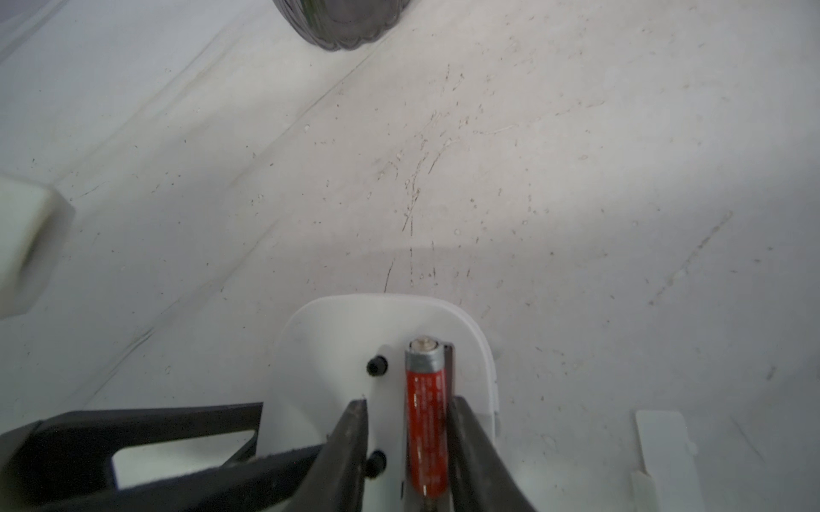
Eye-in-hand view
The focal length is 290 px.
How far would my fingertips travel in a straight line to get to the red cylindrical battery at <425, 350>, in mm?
21 mm
